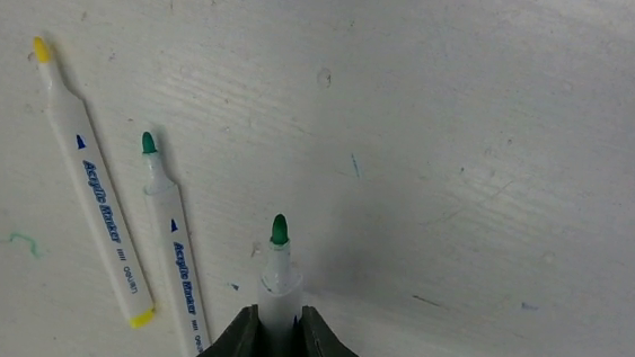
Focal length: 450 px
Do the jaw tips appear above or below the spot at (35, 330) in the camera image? above
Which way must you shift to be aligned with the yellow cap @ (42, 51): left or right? left
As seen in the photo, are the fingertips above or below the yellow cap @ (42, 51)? below
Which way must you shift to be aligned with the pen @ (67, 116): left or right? left
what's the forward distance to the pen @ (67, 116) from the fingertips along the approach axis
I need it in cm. roughly 5 cm
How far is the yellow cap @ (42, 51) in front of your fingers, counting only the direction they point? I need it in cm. roughly 6 cm
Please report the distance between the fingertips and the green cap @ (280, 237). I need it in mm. roughly 36 mm
